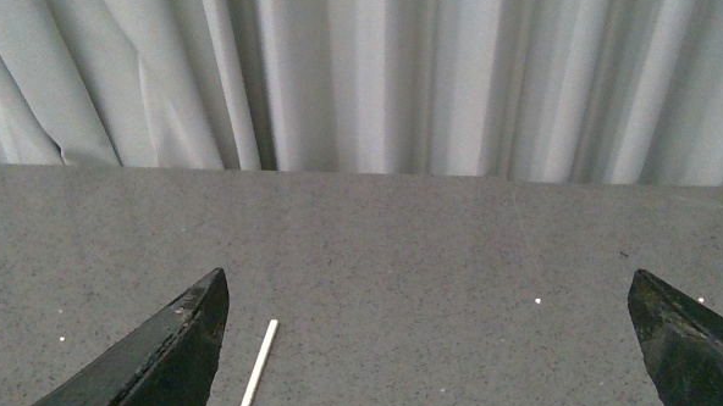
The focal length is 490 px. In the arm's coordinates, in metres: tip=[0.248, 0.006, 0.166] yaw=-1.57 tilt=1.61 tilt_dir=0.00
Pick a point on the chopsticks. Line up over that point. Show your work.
Chopsticks: pixel (250, 390)
Spot straight below the gripper: below the picture
Gap right in the picture ≈ -0.118 m
Gap up in the picture ≈ 0.183 m
Picture right, in the arm's axes = (cos(yaw), sin(yaw)) = (cos(-1.57), sin(-1.57)) = (0.001, -1.000)
Picture up, in the arm's axes = (-sin(yaw), cos(yaw)) = (1.000, 0.001)
Move = gap right × picture right + gap up × picture up = -0.118 × (0.001, -1.000) + 0.183 × (1.000, 0.001) = (0.183, 0.118) m
Goal = tip + move = (0.248, 0.006) + (0.183, 0.118) = (0.431, 0.124) m
Length of the move = √(0.183² + 0.118²) = 0.218 m
Lined up to begin with (within 0.02 m)? 0.218 ≥ 0.02, so no
